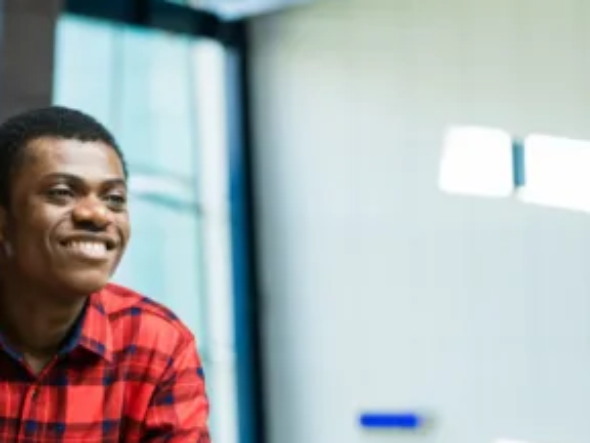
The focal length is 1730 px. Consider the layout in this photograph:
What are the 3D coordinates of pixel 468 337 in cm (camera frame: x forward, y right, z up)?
(1403, 140, -94)

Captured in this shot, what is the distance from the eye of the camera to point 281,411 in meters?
14.8

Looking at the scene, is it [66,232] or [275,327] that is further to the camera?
[275,327]

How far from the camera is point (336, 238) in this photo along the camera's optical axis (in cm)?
1460

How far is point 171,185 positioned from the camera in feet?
47.1

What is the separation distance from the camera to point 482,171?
14.3 meters

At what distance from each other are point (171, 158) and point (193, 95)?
792mm

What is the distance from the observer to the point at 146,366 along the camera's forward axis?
291 centimetres

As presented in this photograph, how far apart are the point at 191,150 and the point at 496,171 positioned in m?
2.58

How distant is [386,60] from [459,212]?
4.79 feet

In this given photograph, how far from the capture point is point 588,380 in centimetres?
1359

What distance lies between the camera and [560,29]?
46.7 feet

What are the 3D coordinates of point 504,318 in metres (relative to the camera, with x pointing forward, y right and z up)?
(13.96, 1.69, -0.78)

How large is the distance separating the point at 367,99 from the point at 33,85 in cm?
591

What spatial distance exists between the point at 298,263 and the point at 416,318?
4.06 ft

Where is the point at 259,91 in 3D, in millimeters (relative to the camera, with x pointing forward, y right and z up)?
(15242, -315, 1142)

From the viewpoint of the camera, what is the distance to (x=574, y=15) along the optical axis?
559 inches

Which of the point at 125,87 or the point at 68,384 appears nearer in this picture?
the point at 68,384

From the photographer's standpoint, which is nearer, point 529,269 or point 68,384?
point 68,384

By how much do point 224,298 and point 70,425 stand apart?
12242 millimetres

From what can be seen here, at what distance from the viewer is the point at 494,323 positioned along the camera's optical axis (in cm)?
1399
